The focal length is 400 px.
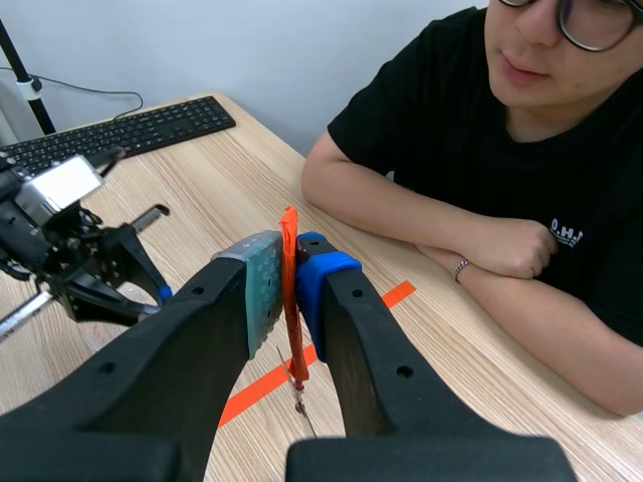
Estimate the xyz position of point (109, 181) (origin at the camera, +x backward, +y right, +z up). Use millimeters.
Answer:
(-657, -368, 97)

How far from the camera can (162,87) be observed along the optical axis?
89.3 centimetres

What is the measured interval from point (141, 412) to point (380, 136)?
53.0 centimetres

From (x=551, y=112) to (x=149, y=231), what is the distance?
55.2 cm

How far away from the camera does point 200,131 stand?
0.763m

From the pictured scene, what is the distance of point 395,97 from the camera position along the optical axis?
1.742 ft

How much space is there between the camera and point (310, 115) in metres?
0.931

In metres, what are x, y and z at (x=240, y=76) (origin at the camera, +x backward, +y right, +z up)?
(-0.868, -0.193, 0.359)

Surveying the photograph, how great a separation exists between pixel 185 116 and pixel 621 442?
33.34 inches

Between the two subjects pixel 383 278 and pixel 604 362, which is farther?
pixel 383 278

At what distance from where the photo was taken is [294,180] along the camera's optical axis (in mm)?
695

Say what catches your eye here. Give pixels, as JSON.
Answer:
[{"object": "orange strap", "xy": [290, 301]}]

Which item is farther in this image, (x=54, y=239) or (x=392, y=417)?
(x=54, y=239)

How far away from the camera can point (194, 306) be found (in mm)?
80

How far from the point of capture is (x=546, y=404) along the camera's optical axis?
1.445 ft

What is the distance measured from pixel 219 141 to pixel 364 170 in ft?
1.097

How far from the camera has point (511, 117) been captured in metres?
0.465

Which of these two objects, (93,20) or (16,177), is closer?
(16,177)
